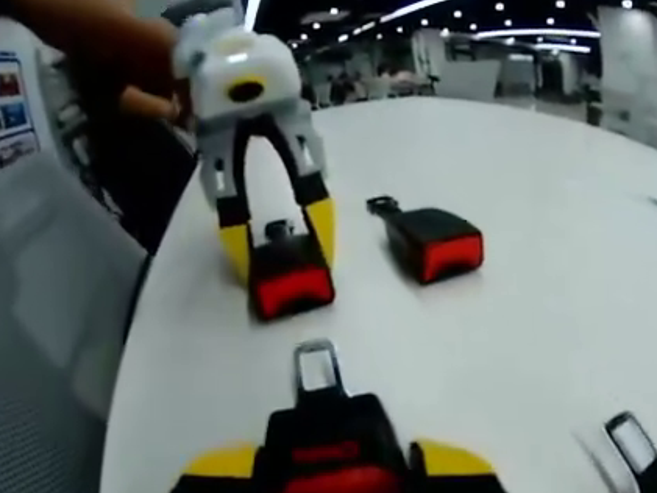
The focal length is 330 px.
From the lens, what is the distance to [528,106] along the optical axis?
4.530 m

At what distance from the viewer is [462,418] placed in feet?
0.388

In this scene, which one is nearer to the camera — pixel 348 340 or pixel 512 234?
pixel 348 340

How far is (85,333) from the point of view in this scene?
196mm

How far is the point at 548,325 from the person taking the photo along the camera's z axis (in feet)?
0.505

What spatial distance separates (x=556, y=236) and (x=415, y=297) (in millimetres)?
153

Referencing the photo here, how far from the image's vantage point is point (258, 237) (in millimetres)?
315

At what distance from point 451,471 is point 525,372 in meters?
0.085

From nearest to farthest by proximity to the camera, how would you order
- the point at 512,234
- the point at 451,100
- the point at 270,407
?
1. the point at 270,407
2. the point at 512,234
3. the point at 451,100

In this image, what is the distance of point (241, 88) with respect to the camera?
7.65 inches

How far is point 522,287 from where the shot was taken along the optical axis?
18.7 cm

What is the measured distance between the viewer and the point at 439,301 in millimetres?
189

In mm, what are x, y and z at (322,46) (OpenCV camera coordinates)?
(-114, -3970, 5611)

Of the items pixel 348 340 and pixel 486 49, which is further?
pixel 486 49

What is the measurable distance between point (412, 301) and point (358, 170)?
0.297 meters

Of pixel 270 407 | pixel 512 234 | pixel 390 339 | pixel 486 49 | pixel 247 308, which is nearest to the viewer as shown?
pixel 270 407

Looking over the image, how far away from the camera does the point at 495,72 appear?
3.892ft

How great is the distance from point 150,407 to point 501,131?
76.3 centimetres

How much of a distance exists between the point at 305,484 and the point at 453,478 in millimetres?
46

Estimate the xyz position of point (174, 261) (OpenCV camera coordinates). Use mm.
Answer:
(-158, 11, 313)

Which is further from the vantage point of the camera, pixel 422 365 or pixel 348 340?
pixel 348 340

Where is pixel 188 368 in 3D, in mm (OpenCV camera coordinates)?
(-84, 70, 173)

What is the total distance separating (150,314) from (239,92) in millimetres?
179
